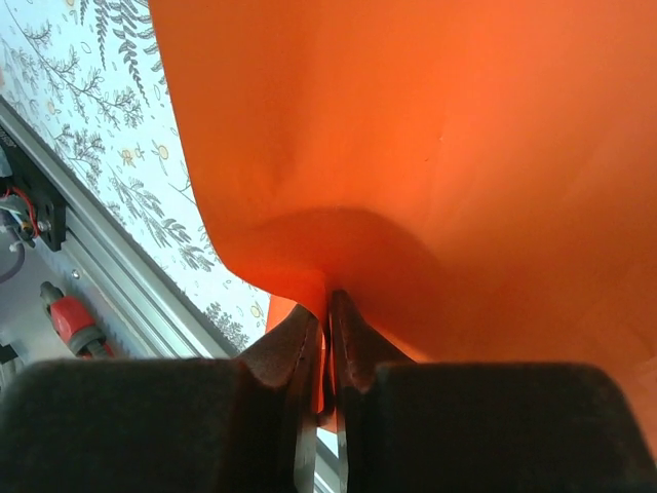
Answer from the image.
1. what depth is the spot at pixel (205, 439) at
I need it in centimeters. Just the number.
3.6
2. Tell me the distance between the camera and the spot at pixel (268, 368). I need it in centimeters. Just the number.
7.6
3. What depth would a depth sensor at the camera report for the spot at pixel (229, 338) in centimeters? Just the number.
26.5
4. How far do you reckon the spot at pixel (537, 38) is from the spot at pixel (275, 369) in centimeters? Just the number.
10.5
